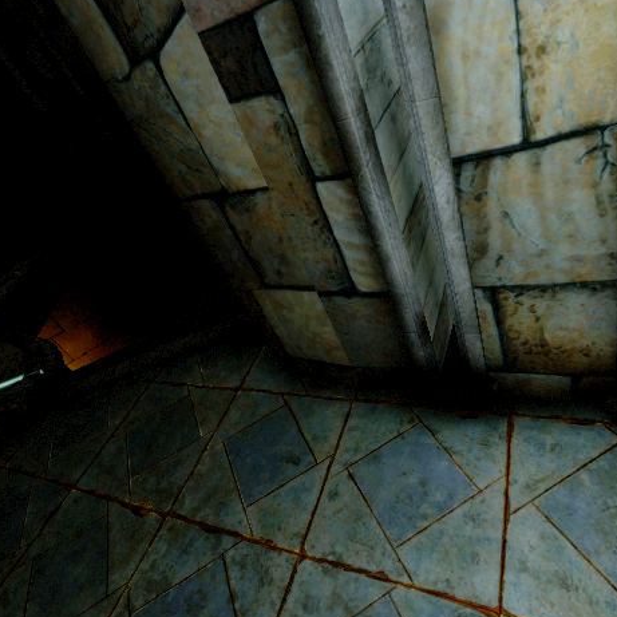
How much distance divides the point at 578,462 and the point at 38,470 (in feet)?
12.1

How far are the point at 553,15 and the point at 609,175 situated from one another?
0.55 metres

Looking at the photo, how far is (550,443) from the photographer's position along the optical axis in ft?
6.90

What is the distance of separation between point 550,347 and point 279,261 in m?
1.42

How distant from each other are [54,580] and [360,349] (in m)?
2.27

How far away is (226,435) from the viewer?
295 centimetres

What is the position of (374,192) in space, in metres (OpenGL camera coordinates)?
(0.27, 0.47, -1.72)

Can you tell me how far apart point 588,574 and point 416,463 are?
85 cm

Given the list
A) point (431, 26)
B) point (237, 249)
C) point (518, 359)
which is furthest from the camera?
point (237, 249)

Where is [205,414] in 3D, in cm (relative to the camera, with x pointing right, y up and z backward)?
(-75, -77, -319)

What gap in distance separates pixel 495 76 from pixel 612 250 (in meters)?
0.80

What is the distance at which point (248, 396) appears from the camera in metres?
3.16

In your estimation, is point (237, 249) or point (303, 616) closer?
point (303, 616)

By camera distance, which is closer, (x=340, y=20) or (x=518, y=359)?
(x=340, y=20)

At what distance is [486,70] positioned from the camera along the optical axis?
132 cm

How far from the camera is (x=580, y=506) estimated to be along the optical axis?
186 centimetres

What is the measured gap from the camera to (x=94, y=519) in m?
2.84

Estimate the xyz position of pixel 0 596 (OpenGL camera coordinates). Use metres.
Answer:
(-1.84, -1.73, -2.68)

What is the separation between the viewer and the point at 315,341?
2.70 metres

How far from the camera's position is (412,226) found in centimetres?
202

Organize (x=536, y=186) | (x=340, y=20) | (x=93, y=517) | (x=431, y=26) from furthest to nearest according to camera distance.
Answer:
(x=93, y=517)
(x=536, y=186)
(x=340, y=20)
(x=431, y=26)

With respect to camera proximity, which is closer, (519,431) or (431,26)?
(431,26)

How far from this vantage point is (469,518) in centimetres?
200
